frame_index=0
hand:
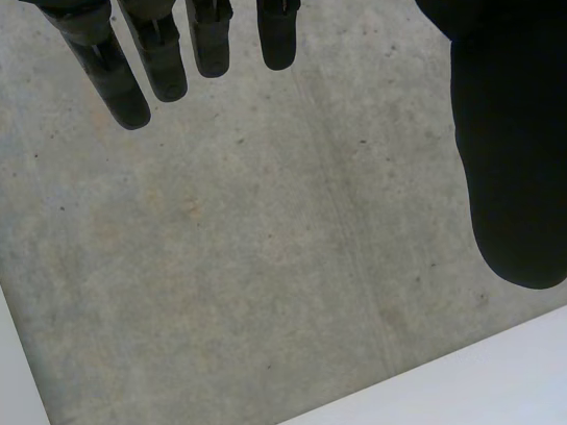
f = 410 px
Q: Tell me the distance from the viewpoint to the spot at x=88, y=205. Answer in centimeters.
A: approx. 67.6 cm
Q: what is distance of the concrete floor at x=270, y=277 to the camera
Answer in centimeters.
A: approx. 71.6 cm
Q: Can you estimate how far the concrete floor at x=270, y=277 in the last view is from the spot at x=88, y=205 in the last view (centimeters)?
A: approx. 32.5 cm
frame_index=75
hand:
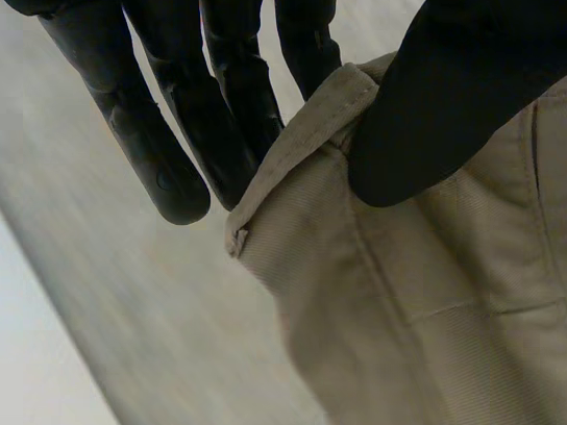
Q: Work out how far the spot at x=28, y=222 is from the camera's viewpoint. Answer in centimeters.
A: approx. 65.7 cm
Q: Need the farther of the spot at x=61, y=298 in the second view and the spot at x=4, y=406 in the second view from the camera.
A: the spot at x=61, y=298 in the second view
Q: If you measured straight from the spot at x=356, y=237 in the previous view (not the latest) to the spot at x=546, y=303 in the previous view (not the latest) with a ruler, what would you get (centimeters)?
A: approx. 41.4 cm
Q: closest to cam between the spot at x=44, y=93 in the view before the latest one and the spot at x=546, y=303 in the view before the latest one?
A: the spot at x=44, y=93 in the view before the latest one
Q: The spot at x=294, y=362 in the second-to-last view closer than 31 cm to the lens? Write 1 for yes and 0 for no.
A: 0
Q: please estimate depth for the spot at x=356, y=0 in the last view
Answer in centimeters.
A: approx. 69.3 cm
